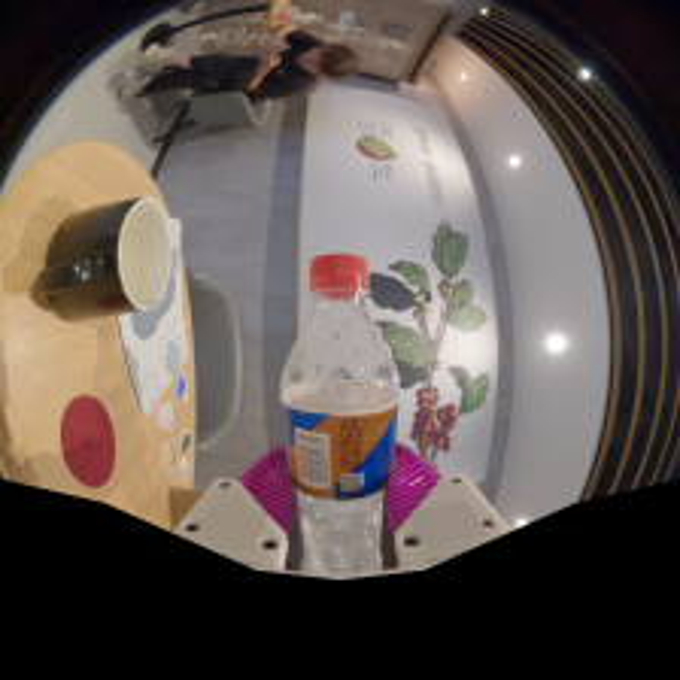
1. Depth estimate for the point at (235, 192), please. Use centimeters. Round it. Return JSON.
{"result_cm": 124}
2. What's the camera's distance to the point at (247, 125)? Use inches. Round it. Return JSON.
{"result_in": 43}
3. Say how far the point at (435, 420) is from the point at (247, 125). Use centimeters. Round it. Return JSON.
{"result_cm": 201}
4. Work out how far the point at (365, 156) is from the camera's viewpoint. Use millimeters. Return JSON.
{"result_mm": 1336}
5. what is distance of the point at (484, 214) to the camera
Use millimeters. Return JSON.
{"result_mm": 1468}
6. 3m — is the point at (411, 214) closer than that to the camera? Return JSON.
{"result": true}
